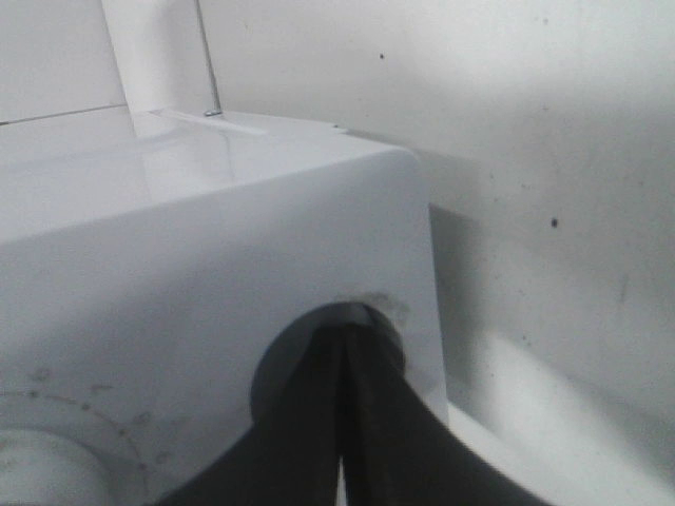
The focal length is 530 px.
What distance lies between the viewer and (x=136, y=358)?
0.300 feet

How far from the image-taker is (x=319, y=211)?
102 mm

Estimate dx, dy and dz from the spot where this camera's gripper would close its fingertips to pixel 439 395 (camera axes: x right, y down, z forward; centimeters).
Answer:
(2.4, 0.7, 0.4)

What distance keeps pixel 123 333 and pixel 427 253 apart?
0.062 m

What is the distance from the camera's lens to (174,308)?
0.093 metres

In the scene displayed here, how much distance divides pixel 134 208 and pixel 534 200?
7.7 cm

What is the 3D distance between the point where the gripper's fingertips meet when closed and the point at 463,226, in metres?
0.047

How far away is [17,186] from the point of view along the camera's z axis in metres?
0.130

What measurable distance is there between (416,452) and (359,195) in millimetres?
50

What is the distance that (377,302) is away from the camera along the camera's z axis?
111mm

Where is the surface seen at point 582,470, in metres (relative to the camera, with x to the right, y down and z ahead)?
(0.053, 0.052, 0.115)

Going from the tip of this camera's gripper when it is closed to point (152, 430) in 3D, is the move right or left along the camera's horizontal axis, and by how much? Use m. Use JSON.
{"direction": "left", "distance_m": 0.033}

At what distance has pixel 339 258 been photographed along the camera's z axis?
10.5cm

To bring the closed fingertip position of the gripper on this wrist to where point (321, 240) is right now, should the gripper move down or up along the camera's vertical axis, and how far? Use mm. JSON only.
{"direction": "up", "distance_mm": 30}

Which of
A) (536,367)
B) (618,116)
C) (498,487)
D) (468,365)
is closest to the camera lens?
(498,487)

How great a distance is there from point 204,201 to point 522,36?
68 mm

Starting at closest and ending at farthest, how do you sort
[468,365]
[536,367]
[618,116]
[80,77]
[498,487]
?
[498,487]
[618,116]
[536,367]
[468,365]
[80,77]

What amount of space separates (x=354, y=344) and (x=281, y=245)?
0.084 feet

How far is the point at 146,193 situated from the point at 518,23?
7.8 centimetres

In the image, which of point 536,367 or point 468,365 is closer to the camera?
point 536,367

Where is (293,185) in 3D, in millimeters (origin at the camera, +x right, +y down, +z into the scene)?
(-8, -9, 99)

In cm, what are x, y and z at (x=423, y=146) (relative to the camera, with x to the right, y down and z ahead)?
(2.3, -2.3, 13.9)

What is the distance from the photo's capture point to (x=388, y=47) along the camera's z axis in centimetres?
14.5

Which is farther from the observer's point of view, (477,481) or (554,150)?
(554,150)

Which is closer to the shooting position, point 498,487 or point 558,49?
point 498,487

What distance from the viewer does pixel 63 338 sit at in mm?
86

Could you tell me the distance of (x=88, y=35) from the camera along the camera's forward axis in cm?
76.9
